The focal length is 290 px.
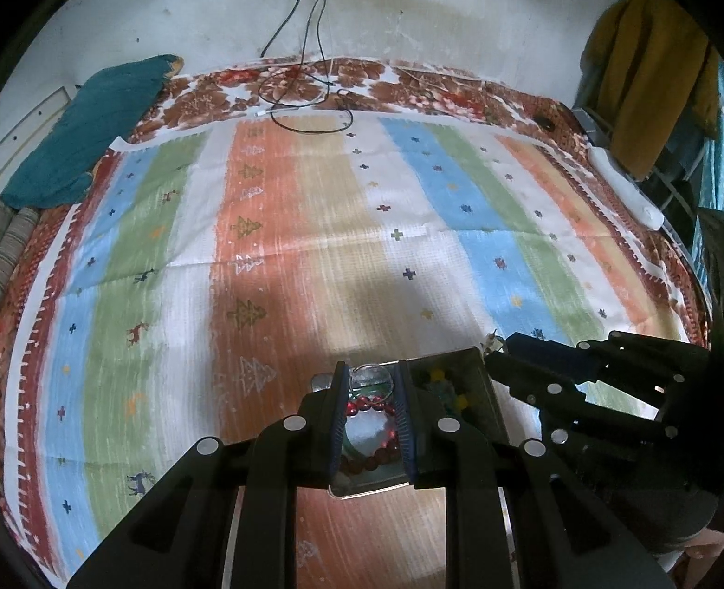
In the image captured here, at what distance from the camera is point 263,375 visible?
0.245m

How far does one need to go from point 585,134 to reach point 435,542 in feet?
4.559

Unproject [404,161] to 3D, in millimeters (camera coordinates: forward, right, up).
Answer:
(481, 76, 244)

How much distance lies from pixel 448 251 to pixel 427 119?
0.482m

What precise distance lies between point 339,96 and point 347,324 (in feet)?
2.114

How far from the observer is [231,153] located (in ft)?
1.433

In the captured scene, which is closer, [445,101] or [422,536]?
[422,536]

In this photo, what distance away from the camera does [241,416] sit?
0.718ft

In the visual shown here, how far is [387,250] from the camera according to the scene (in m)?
0.353

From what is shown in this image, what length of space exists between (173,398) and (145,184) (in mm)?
402

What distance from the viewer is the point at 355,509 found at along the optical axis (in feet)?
0.624

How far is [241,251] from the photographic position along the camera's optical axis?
321mm

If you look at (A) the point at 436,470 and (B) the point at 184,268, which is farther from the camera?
(B) the point at 184,268

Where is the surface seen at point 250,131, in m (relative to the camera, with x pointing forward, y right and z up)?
(0.484, -0.230, 0.334)

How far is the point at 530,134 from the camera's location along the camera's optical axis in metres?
0.735

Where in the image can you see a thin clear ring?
(371, 381)

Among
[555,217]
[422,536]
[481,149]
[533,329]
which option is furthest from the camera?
[481,149]

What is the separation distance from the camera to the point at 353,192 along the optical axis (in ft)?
1.339
